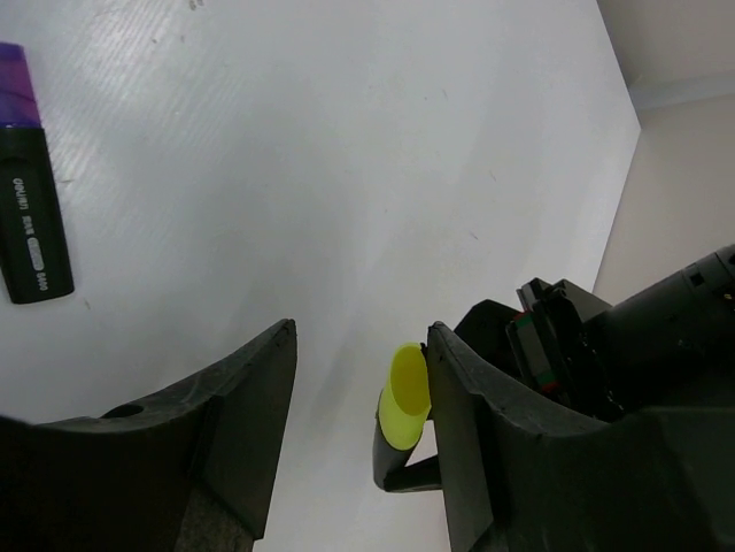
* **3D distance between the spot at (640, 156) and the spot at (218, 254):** 69.8 cm
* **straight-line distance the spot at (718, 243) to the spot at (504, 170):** 35.0 cm
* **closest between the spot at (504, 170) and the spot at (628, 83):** the spot at (504, 170)
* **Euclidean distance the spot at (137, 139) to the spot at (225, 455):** 19.6 cm
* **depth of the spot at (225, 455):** 8.3 cm
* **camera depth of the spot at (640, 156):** 70.7 cm
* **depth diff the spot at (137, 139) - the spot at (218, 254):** -3.7 cm
